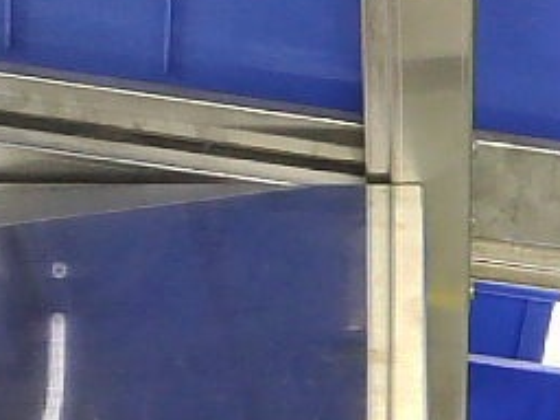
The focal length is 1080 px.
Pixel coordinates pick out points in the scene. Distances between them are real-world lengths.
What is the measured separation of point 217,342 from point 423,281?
0.11 meters

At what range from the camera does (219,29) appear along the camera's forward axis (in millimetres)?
721

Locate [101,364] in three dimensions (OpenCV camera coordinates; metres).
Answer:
(-0.073, 0.064, 0.455)

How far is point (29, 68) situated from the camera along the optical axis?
2.355ft

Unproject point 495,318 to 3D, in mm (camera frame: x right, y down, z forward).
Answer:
(280, 142, 1393)

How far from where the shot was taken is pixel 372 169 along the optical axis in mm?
654

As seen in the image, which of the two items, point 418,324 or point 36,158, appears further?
point 36,158

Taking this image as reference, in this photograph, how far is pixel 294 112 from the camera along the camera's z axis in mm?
688

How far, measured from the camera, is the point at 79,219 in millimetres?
606

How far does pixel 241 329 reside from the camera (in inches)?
18.85

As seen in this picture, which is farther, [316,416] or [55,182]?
[55,182]

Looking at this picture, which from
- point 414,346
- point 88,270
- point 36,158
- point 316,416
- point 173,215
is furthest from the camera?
point 36,158

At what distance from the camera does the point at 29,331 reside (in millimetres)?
484

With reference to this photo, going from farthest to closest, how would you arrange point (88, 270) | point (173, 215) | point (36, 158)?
point (36, 158)
point (173, 215)
point (88, 270)

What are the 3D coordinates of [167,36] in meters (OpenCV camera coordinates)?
(-0.072, -0.112, 0.729)

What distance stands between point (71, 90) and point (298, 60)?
143 millimetres

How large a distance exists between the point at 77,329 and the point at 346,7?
313 millimetres

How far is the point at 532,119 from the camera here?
724mm

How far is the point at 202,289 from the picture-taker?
20.36 inches

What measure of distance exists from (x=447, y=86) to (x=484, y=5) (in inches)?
3.98

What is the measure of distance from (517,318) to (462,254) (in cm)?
76.9

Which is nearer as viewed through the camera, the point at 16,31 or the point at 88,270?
the point at 88,270

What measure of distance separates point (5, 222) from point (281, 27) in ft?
0.73
